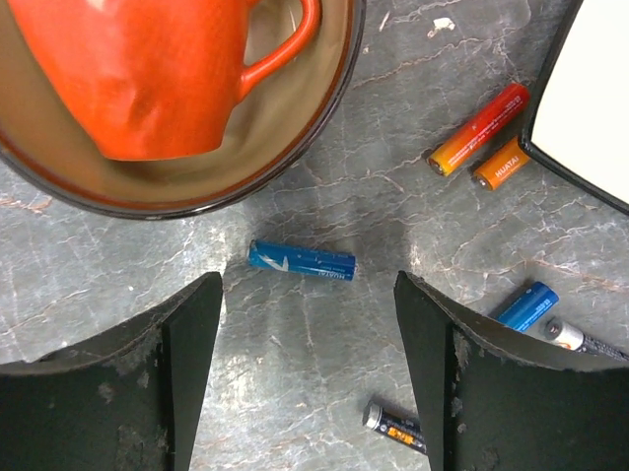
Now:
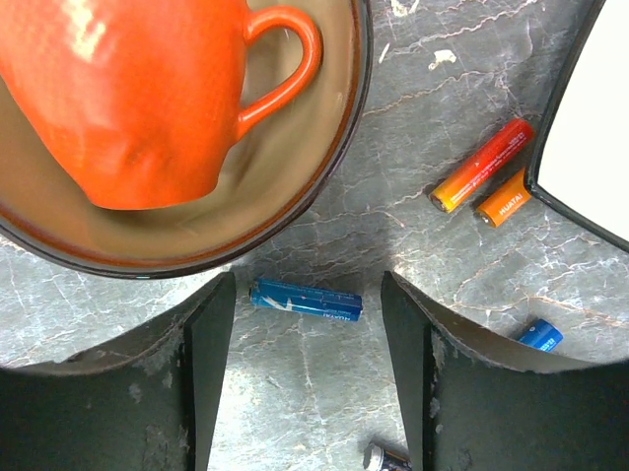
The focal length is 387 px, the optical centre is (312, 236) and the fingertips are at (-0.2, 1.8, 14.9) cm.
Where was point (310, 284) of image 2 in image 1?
[311, 246]
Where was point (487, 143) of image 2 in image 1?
[485, 108]
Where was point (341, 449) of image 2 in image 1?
[341, 408]
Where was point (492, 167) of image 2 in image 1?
[489, 130]
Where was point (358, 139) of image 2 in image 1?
[359, 105]
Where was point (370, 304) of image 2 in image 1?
[369, 267]
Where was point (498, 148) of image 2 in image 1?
[495, 111]
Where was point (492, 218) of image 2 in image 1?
[489, 181]
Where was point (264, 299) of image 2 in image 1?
[262, 258]
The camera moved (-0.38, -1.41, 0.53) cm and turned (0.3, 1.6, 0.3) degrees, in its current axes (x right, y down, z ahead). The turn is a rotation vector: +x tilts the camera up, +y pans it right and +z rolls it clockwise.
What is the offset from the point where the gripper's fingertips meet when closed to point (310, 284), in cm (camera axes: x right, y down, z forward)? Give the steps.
Match in image 1: (311, 246)
Lens distortion: small
Corrected for the turn = (311, 246) rotated by (-0.3, -1.6, -0.3) degrees = (300, 248)
Parallax in y = 248 - 284 = -36 px
Pixels from centre = 248 - 236 = 12 px
Depth = (focal length * move down - pixels from centre * move ahead) / parallax = (387 * (-1.41) - 12 * 0.53) / (-36) = (-545.67 - 6.36) / (-36) = -552.03 / (-36) = 15.3 cm
Right of the camera = (x - centre x) * depth / focal length = (310 - 312) * 15.3 / 387 = -0.1 cm
Down from the camera = (y - centre y) * depth / focal length = (284 - 236) * 15.3 / 387 = 1.9 cm
From the fingertips = (right, down, depth) - fingertips = (-0.1, 1.9, 15.3) - (-0.2, 1.8, 14.9) = (0.1, 0.1, 0.4) cm
If I closed now, would that point be between the fingertips? yes
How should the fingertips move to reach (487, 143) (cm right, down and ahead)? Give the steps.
Match in image 1: (485, 108)
Lens distortion: small
Corrected for the turn = (485, 108) rotated by (-0.3, -1.6, -0.3) degrees = (471, 111)
Parallax in y = 111 - 143 = -32 px
Pixels from centre = 111 - 236 = -125 px
Depth = (focal length * move down - pixels from centre * move ahead) / parallax = (387 * (-1.41) - (-125) * 0.53) / (-32) = (-545.67 - (-66.25)) / (-32) = -479.42 / (-32) = 15.0 cm
Right of the camera = (x - centre x) * depth / focal length = (487 - 312) * 15.0 / 387 = 6.8 cm
Down from the camera = (y - centre y) * depth / focal length = (143 - 236) * 15.0 / 387 = -3.6 cm
From the fingertips = (right, down, depth) - fingertips = (6.8, -3.6, 15.0) - (-0.2, 1.8, 14.9) = (7.0, -5.4, 0.1) cm
If I closed now, would that point be between the fingertips? no
